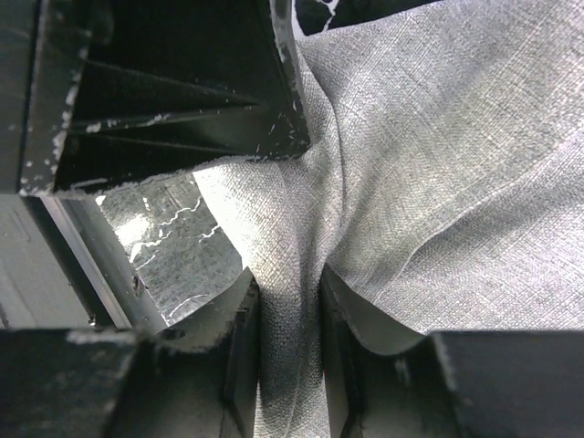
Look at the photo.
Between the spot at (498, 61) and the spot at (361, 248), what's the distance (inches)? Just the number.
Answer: 3
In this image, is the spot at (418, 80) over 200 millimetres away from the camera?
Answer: no
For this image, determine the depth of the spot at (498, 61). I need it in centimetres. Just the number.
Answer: 11
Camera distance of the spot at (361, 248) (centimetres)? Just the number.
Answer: 14
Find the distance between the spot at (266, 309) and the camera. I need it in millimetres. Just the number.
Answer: 119
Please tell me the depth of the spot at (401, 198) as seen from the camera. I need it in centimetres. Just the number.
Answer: 13
